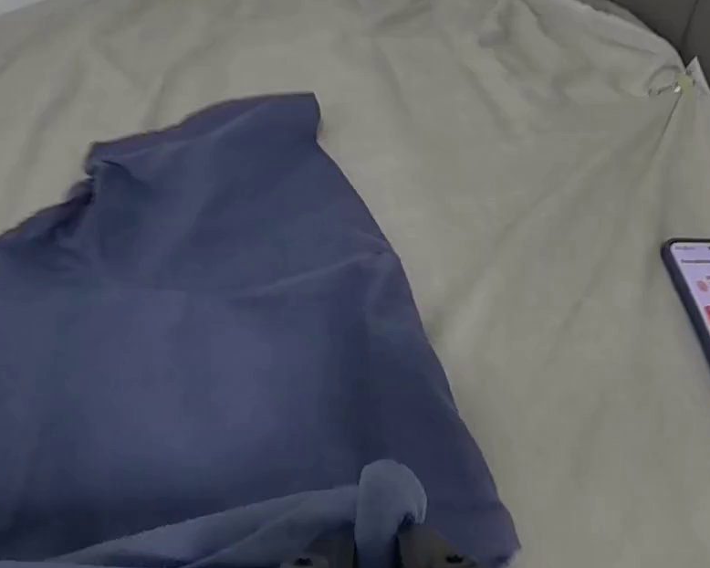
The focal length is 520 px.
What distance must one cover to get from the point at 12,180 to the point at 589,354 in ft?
1.37

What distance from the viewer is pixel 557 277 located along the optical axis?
277 millimetres

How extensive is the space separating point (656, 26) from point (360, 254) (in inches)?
18.50

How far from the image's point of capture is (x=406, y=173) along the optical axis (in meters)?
0.34

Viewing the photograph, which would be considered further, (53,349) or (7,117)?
(7,117)

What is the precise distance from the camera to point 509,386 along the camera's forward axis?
0.24m

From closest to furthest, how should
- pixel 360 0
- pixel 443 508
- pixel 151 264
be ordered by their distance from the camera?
1. pixel 443 508
2. pixel 151 264
3. pixel 360 0

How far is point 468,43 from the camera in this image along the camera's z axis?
48.1 cm

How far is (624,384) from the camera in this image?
0.23 m

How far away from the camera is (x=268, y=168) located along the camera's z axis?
1.073ft

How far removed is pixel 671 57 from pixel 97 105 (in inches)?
21.59

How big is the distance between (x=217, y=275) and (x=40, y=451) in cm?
12.8

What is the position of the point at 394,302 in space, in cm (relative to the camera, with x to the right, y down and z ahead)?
(1.9, 0.9, 25.3)

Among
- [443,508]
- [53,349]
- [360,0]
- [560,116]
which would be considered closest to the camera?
[443,508]

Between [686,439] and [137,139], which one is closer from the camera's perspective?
[686,439]

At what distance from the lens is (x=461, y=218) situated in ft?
1.01

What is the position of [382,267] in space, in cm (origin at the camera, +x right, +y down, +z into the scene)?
(1.4, -0.9, 26.7)

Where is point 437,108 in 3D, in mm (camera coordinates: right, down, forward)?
(64, -140, 394)

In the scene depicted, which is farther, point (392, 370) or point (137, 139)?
point (137, 139)

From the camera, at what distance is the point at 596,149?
1.165 ft

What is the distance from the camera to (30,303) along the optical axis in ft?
0.86

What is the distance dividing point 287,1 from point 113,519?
1.969 feet

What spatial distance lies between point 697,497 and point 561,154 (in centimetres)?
25.0
